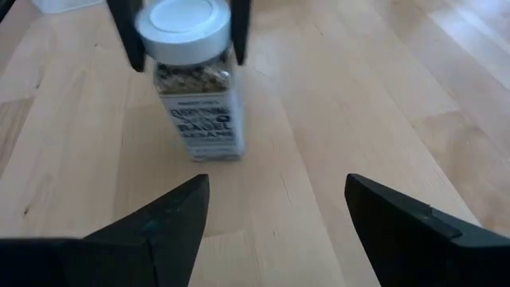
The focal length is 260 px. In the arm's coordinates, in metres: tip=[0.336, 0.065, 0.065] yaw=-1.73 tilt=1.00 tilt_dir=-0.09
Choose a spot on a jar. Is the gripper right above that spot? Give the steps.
Jar: at (183, 28)
Spot straight below the gripper: (284, 239)
Error right in the picture ≈ -0.038 m
Error up in the picture ≈ 0.061 m
Picture right, in the arm's axes = (cos(yaw), sin(yaw)) = (cos(-1.73), sin(-1.73)) = (-0.159, -0.987)
Picture up, in the arm's axes = (-sin(yaw), cos(yaw)) = (0.987, -0.159)
Move = error right * picture right + error up * picture up = -0.038 * (-0.159, -0.987) + 0.061 * (0.987, -0.159) = (0.066, 0.028) m
New position = tip + move = (0.336, 0.065) + (0.066, 0.028) = (0.402, 0.093) m
Length of the move = sqrt(0.066^2 + 0.028^2) = 0.072 m
Lined up (within 0.02 m)? 0.072 >= 0.02, so no
